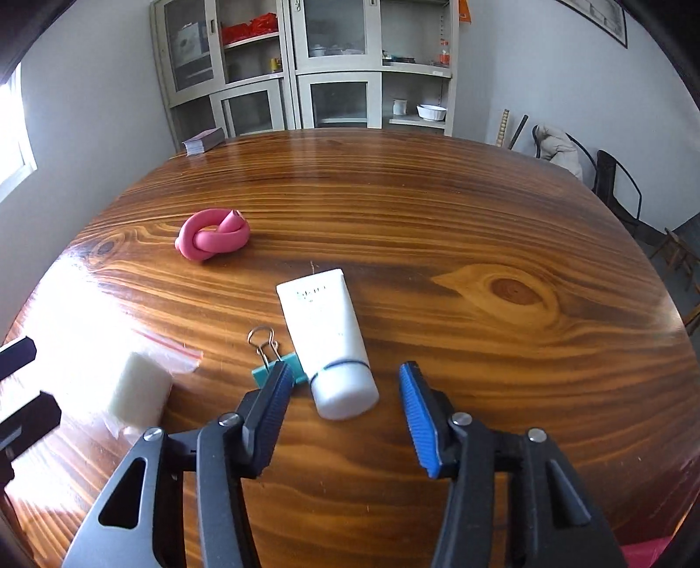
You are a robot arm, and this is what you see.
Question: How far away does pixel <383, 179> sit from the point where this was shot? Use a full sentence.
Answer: The scene depth at pixel <383, 179> is 280 millimeters.

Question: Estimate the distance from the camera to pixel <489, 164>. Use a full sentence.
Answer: From where the picture was taken, pixel <489, 164> is about 336 millimeters away.

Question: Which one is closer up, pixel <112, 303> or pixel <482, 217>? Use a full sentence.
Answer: For pixel <112, 303> versus pixel <482, 217>, closer to the camera is pixel <112, 303>.

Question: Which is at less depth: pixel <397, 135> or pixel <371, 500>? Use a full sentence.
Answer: Of pixel <397, 135> and pixel <371, 500>, the shallower in depth is pixel <371, 500>.

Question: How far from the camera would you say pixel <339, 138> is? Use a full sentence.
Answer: Pixel <339, 138> sits 409 millimeters from the camera.

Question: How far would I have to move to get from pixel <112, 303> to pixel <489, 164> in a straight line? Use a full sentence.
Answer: Pixel <112, 303> and pixel <489, 164> are 509 millimeters apart.

